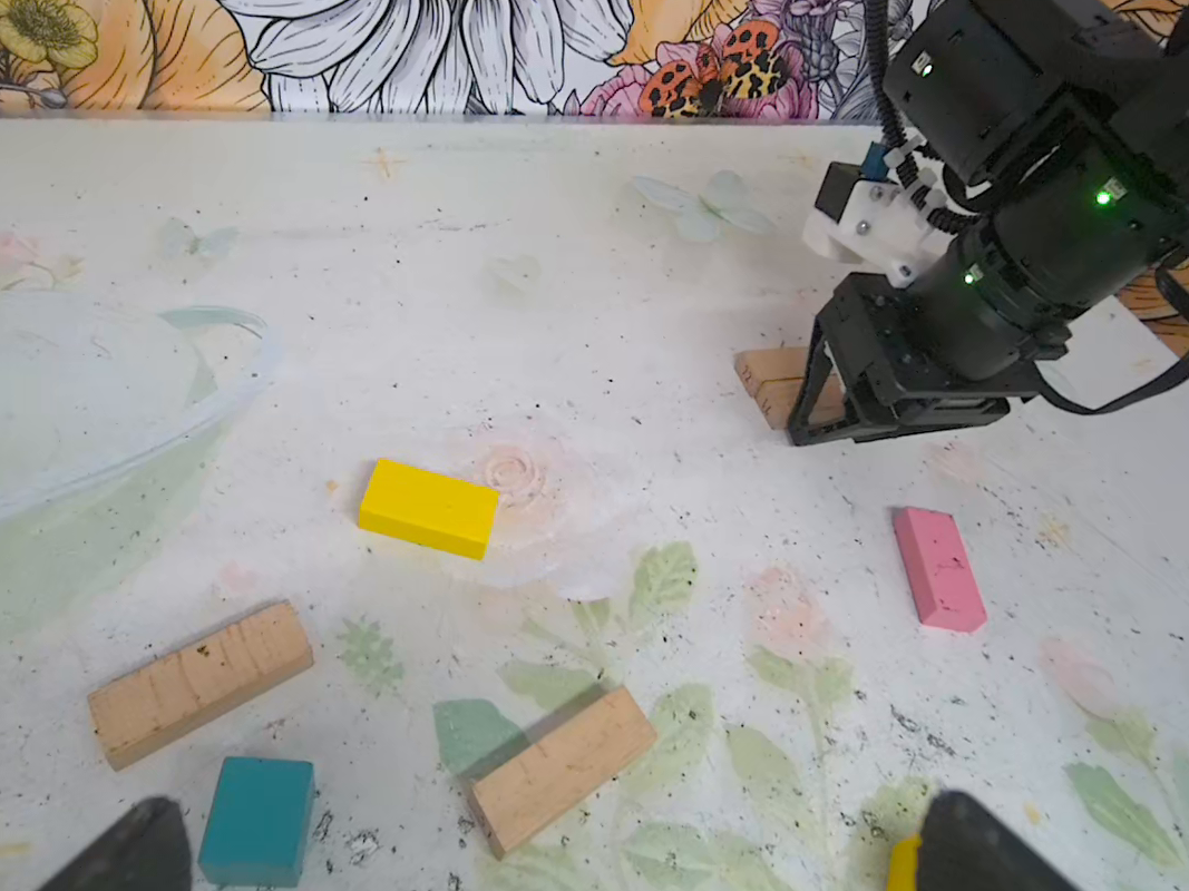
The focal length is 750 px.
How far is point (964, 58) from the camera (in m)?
0.301
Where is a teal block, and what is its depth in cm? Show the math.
Location: (257, 820)
Edges: (209, 817), (308, 830)
Size in pixels = √((308 − 209)² + (830 − 817)²) = 100 px
Physical size ≈ 3.2 cm
Distance from the camera = focal length × physical size ÷ size in pixels = 750 × 3.2 ÷ 100 = 24.0 cm
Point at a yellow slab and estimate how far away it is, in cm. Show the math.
Location: (427, 508)
Edges: (364, 491), (493, 527)
Size in pixels = √((493 − 364)² + (527 − 491)²) = 134 px
Physical size ≈ 6.2 cm
Distance from the camera = focal length × physical size ÷ size in pixels = 750 × 6.2 ÷ 134 = 34.7 cm
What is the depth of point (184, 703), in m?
0.278
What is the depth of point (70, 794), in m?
0.265
